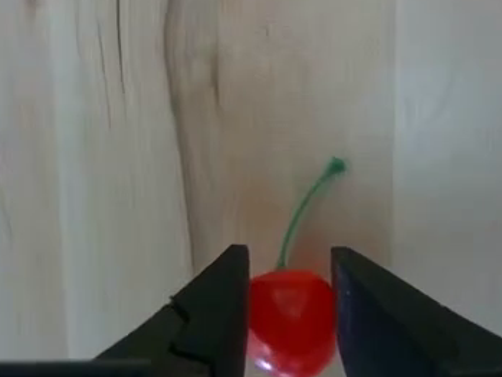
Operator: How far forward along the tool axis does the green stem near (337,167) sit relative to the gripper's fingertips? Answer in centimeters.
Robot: 1.7 centimeters
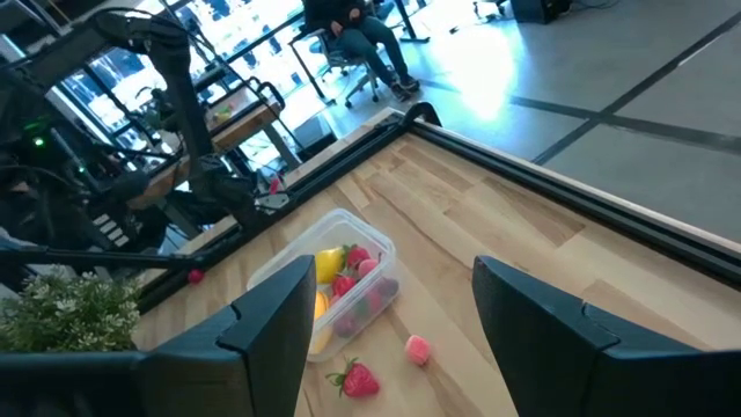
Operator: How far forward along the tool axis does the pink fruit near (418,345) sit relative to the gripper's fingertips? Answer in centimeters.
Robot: 20.1 centimeters
